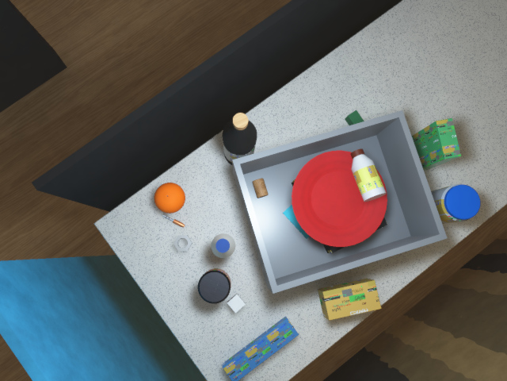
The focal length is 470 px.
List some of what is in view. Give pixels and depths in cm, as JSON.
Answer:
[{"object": "block", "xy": [353, 118], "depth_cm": 118.5}, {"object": "can", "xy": [215, 286], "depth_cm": 104.4}]

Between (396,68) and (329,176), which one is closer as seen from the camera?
(329,176)

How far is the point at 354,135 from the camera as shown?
1.11m

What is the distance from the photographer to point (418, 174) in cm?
103.4

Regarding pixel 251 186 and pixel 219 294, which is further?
pixel 251 186

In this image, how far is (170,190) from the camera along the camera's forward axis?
1.11 m

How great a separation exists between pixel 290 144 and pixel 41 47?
4.443ft

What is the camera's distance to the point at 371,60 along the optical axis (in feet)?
4.07

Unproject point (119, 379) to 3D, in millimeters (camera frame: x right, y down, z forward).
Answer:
(-318, 445, 1103)

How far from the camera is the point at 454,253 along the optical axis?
2099 millimetres

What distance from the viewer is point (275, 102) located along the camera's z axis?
3.990ft

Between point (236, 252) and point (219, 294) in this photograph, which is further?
point (236, 252)

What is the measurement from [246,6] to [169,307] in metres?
1.58

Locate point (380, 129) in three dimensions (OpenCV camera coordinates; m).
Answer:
(0.312, -0.149, 1.145)

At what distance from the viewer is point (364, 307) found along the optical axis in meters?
1.09

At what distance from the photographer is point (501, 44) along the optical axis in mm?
1263

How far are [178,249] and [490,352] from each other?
0.94 meters

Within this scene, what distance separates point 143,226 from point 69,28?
1420 mm
